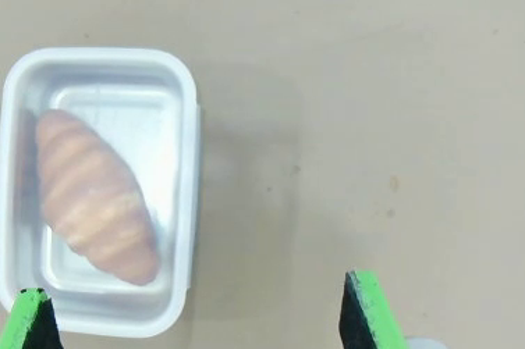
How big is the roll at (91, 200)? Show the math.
Real span ≈ 13.2 cm
Endpoints: (36, 139), (156, 271)
Span in pixels = √((156 - 36)² + (271 - 139)²) = 178 px
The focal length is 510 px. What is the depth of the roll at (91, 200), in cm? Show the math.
Depth = focal length × real span / span in pixels = 510 × 13.2 / 178 = 37.8 cm
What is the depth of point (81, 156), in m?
0.354
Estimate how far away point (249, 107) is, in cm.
38.3
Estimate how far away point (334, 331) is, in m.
0.382
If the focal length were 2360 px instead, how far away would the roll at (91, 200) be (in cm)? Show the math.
Depth = focal length × real span / span in pixels = 2360 × 13.2 / 178 = 175.0 cm
